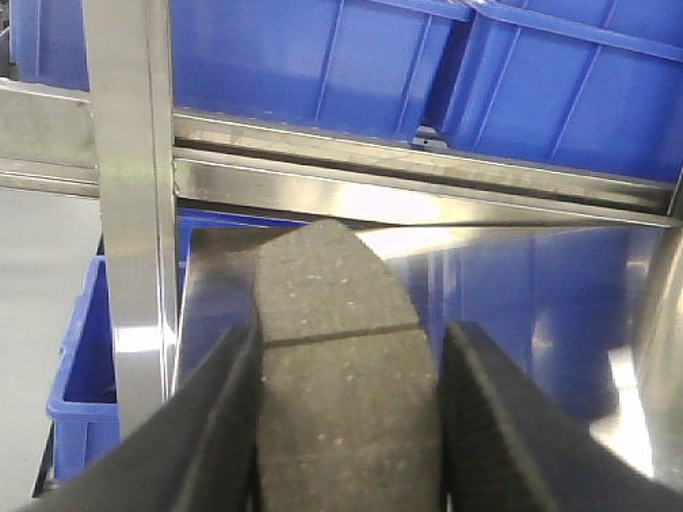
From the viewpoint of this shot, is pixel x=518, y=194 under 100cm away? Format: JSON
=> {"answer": true}
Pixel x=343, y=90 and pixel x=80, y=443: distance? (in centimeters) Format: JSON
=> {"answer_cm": 54.3}
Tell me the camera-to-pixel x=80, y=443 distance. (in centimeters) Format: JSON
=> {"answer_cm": 86.1}
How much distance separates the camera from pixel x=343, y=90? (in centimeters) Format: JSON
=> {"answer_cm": 73.9}
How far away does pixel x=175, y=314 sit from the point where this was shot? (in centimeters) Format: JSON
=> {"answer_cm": 67.7}
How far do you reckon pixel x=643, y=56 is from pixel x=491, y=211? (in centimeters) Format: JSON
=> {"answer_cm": 25.3}
